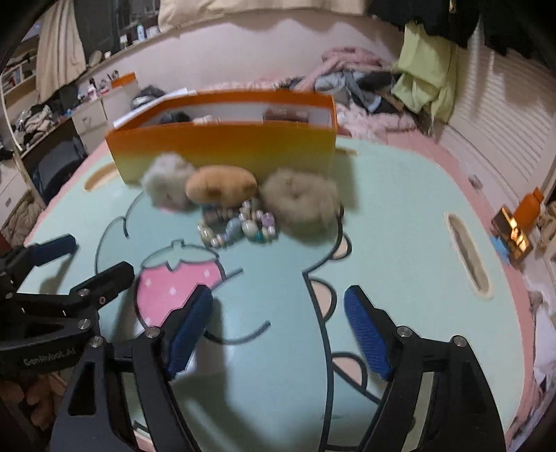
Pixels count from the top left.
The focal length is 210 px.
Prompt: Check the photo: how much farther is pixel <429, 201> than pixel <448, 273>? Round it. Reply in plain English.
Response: Pixel <429, 201> sits 2 in further back.

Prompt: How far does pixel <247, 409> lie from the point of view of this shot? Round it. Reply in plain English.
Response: Close to 3 in.

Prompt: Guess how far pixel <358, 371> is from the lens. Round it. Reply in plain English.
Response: About 4 in.

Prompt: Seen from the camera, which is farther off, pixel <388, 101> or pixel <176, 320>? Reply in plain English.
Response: Pixel <388, 101>.

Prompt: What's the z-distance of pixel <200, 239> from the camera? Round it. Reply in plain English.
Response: I'd estimate 6 in.

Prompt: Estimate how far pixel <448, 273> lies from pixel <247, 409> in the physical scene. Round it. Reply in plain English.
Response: roughly 7 in

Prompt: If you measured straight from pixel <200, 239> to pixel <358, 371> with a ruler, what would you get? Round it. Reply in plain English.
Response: Straight line: 6 in.

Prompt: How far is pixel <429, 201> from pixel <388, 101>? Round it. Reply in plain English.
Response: The distance is about 29 in.

